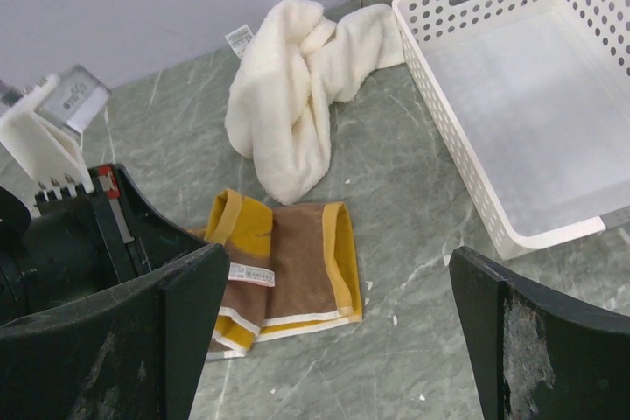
Tell me which way, left or right, the TCP should go for the white basket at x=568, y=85.
=> Right
Operator question: is the towel at x=311, y=59 on the right of the gripper? Yes or no?
=> No
remaining gripper advance to the white basket? In cm, please.
=> 27.6 centimetres
Tell me the distance from the viewpoint to the towel at x=311, y=59. In cm, please.
=> 42.3 centimetres
